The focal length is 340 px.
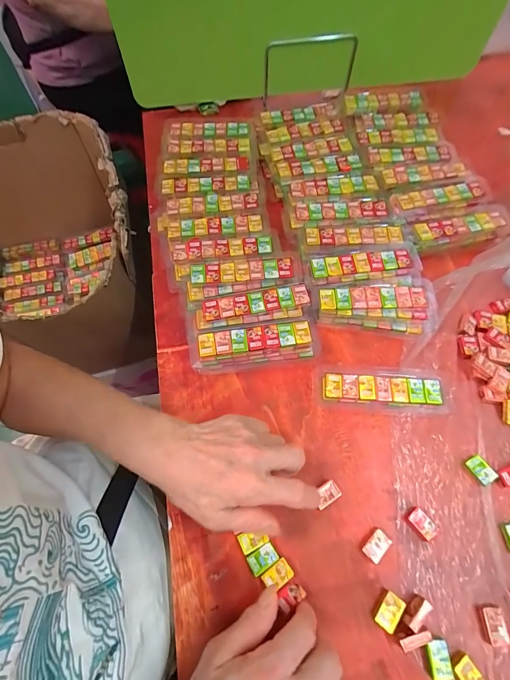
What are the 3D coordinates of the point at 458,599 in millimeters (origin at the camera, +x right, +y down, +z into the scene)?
(175, 223, 289)

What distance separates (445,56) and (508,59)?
0.400 ft

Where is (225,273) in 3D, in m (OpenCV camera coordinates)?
(-0.035, -0.078, 0.396)

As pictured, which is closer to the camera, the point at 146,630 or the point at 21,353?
the point at 146,630

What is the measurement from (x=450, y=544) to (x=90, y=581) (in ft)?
1.011

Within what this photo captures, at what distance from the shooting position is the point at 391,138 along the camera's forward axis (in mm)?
508

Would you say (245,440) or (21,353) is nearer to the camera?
(245,440)

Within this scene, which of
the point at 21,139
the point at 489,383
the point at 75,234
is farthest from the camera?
the point at 75,234

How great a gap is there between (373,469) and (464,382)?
14.3 cm

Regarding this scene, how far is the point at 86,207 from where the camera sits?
0.816 metres

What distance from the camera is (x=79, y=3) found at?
1.982ft

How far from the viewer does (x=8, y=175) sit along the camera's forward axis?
72.4cm

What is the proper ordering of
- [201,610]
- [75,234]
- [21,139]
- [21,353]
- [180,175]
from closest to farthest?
[201,610] < [21,353] < [180,175] < [21,139] < [75,234]

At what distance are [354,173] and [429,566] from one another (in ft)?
1.543

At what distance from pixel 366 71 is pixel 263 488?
0.742m

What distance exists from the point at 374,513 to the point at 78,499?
0.888 feet

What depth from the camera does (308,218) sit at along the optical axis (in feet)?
1.449

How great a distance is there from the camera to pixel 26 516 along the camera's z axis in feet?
0.700

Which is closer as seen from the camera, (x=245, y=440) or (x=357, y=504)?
(x=245, y=440)

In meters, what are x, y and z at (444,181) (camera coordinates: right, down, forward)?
(0.262, -0.220, 0.466)

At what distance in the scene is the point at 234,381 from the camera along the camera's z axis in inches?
14.65

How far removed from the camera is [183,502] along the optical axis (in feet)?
0.865

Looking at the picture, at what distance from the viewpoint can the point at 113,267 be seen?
19.57 inches
